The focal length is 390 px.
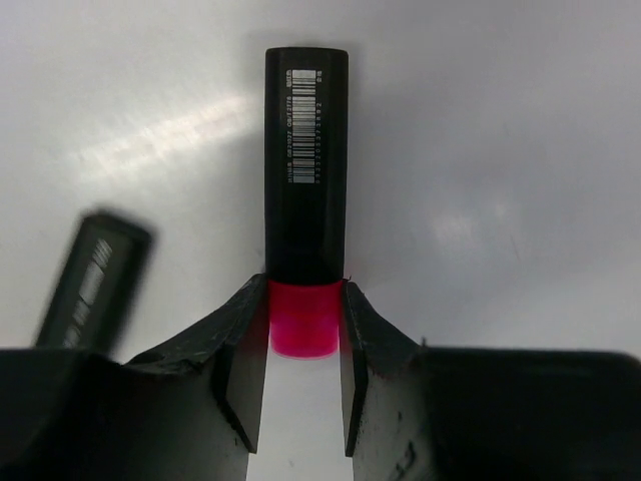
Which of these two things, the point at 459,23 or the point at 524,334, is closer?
the point at 459,23

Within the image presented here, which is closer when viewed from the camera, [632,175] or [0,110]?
[0,110]

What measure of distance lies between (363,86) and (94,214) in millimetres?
101

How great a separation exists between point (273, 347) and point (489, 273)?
111mm

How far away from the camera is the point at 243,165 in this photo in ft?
0.447

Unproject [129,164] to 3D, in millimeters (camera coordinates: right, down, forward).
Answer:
(-65, -27, 133)

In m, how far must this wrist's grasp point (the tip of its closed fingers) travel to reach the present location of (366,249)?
0.028

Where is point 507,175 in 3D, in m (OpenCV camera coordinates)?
(0.069, -0.025, 0.145)

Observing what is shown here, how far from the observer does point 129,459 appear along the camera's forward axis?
0.029 m

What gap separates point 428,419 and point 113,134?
134mm

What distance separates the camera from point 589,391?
0.110 feet

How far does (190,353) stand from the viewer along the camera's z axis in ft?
0.258

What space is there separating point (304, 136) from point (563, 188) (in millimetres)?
102

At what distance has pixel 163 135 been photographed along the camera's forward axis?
13.0cm

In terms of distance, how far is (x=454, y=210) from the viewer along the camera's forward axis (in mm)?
148

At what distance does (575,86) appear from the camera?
0.135 meters

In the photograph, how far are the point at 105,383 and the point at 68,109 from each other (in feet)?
0.411

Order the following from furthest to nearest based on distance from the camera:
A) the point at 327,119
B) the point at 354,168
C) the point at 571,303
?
the point at 571,303 → the point at 354,168 → the point at 327,119

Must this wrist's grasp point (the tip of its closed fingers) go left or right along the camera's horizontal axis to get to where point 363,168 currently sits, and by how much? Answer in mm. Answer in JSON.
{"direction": "right", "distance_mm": 21}

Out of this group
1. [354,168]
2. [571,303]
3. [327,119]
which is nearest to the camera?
[327,119]

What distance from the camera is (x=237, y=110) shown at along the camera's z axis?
129 millimetres

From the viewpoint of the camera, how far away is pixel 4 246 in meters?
0.140

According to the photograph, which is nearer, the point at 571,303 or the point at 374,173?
the point at 374,173

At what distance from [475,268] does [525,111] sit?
0.199 ft

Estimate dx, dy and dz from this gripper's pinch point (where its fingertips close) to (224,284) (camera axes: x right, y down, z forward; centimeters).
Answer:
(-3.1, -0.1, 0.3)

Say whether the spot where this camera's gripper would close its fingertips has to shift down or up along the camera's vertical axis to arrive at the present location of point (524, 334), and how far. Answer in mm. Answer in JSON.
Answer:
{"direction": "down", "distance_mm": 23}

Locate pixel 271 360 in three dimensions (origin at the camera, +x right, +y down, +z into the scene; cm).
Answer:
(-0.9, 2.2, 7.3)
